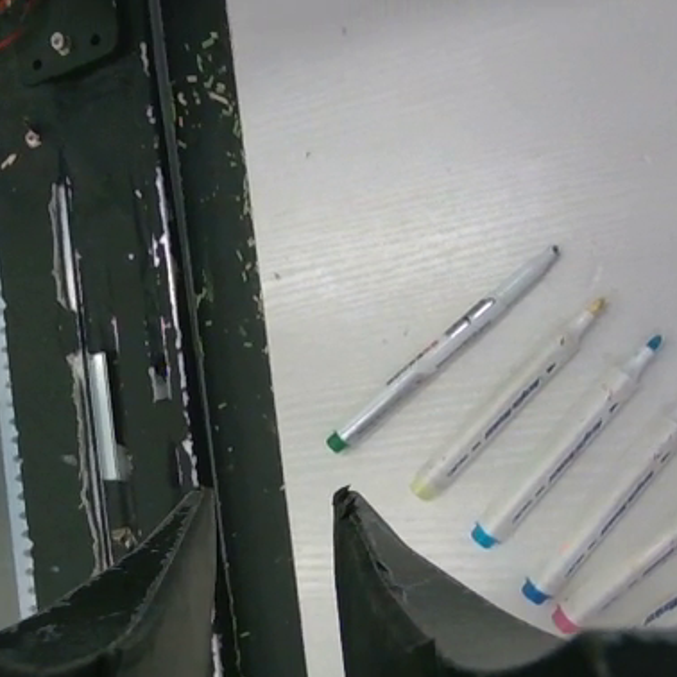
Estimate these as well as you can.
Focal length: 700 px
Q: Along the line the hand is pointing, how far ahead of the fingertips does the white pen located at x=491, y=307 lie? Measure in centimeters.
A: roughly 14.4 cm
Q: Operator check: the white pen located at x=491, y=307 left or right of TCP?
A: right
